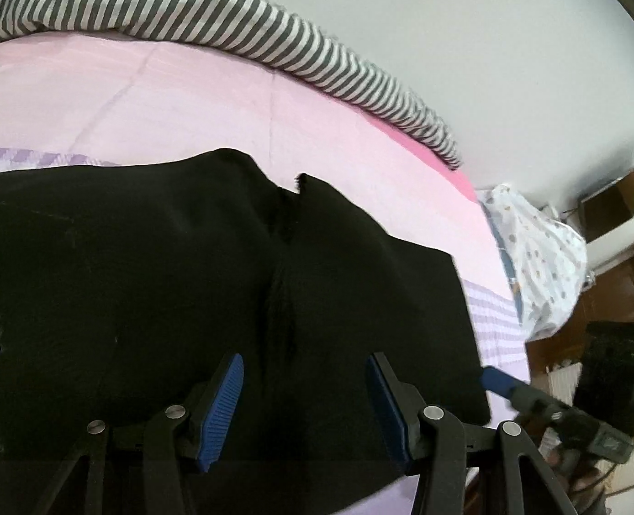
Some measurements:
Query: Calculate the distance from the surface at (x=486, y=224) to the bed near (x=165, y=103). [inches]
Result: 28.6 in
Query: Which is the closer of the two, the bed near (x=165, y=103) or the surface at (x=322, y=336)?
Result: the surface at (x=322, y=336)
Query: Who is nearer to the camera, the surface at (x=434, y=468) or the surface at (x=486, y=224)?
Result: the surface at (x=434, y=468)
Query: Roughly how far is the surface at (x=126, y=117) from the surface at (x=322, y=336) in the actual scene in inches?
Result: 8.6 in
